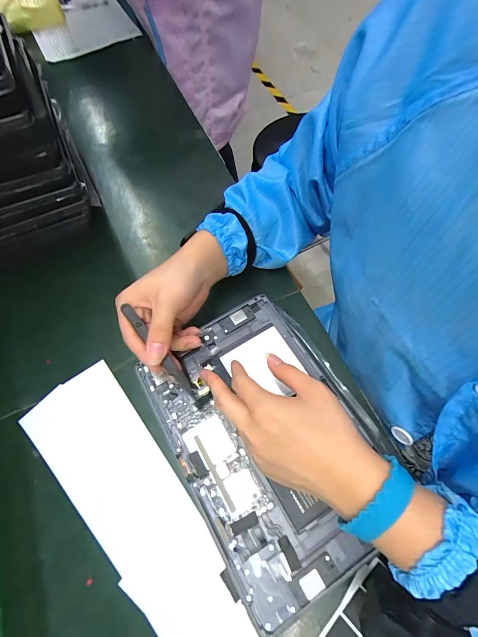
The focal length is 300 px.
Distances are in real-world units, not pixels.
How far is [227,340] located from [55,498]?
9.19 inches

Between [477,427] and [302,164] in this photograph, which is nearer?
[477,427]

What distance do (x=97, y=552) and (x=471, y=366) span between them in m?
0.349

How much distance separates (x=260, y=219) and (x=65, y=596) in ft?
1.372

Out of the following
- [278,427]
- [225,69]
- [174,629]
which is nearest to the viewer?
[278,427]

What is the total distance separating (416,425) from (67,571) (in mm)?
344

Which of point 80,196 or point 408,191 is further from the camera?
point 80,196

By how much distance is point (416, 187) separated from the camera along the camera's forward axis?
0.198 meters

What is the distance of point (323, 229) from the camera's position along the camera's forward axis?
397 millimetres

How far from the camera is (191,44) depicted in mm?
599

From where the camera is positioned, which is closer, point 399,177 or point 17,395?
point 399,177

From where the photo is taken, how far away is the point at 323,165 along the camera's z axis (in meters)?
0.326

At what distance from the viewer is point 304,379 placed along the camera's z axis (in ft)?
0.860

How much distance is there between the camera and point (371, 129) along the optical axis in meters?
0.227

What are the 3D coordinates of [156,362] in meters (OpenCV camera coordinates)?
(-0.074, 0.039, 0.269)

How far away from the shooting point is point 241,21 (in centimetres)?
67.1

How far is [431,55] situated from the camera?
18.4 cm

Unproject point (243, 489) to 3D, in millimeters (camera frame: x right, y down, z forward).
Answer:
(4, 156, 278)

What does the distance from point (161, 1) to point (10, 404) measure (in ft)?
2.337

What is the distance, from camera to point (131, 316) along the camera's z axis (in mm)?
288

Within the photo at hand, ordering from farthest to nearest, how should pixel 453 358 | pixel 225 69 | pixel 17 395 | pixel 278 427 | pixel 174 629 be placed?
pixel 225 69
pixel 17 395
pixel 174 629
pixel 278 427
pixel 453 358

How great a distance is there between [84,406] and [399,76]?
40.3 centimetres

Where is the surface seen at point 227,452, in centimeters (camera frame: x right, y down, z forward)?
(-1.1, 12.8, 29.0)
